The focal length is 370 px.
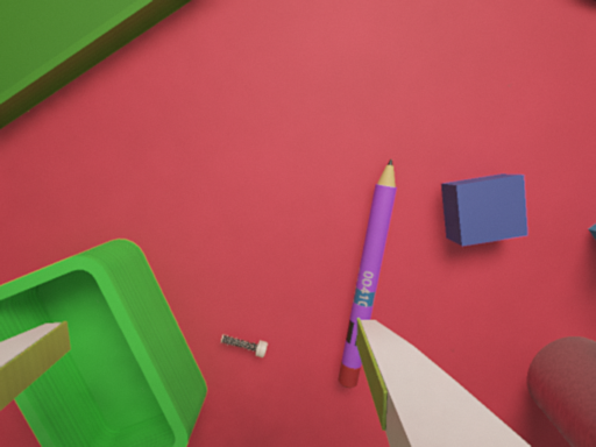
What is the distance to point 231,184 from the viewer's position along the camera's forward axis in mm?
181

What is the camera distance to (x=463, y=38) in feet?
0.562

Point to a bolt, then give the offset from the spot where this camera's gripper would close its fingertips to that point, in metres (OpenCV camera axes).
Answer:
(246, 345), offset (0.000, 0.028, 0.074)

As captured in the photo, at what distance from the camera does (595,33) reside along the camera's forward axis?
17.1 cm

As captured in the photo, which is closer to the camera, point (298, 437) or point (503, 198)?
point (503, 198)

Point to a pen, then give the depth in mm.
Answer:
(368, 271), 178 mm

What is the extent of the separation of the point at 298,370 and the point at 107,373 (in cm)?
10.0

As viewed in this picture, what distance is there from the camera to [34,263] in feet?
0.612

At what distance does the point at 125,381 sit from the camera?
7.62 inches

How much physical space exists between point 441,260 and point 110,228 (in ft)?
0.553

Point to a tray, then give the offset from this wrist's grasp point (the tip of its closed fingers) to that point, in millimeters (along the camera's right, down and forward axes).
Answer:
(100, 357), offset (-76, 36, 77)

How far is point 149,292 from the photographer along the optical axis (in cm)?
17.7

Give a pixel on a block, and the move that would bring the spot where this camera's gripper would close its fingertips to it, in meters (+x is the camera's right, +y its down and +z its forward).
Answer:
(484, 208), offset (0.111, -0.041, 0.051)

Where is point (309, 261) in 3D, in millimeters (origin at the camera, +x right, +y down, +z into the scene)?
(6, 19, 187)

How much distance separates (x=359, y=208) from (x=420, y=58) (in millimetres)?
76

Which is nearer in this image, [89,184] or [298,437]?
[89,184]

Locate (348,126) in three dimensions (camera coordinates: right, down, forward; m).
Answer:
(0.024, -0.047, 0.177)

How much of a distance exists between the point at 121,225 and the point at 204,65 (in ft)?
0.288

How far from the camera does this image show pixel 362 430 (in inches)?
7.97

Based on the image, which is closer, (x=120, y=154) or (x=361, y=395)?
(x=120, y=154)

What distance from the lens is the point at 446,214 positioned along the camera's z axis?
7.11 inches
